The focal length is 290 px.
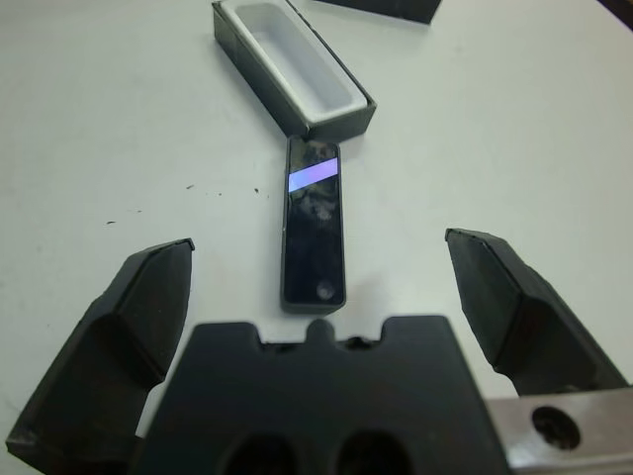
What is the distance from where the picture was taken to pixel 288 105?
0.15 metres

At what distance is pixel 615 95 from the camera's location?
28.3 centimetres

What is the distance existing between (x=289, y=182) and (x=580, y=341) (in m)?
0.12

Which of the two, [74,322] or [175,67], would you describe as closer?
[74,322]

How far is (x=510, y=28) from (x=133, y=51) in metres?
0.34

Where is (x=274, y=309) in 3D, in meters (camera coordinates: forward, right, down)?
(0.127, -0.023, 0.024)

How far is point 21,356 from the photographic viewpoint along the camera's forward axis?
101 millimetres

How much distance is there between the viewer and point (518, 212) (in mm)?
183

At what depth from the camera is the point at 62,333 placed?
10.6cm

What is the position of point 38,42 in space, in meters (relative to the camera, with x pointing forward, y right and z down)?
(0.154, -0.161, -0.118)

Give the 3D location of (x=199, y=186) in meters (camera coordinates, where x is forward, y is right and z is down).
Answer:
(0.141, -0.062, -0.032)

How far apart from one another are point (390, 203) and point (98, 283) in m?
0.14

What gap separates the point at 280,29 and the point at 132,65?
8.9cm

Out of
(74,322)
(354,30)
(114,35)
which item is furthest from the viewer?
(354,30)

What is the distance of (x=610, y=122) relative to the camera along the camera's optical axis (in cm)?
25.8

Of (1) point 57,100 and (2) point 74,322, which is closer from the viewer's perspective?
(2) point 74,322

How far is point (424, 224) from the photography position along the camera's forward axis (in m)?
0.16

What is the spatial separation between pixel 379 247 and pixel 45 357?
0.14 meters

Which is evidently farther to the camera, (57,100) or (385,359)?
(57,100)

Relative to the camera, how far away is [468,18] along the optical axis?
273 mm

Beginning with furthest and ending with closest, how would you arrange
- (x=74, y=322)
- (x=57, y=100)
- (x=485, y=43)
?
(x=485, y=43)
(x=57, y=100)
(x=74, y=322)

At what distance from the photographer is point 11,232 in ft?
0.38

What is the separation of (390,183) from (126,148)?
0.14 m
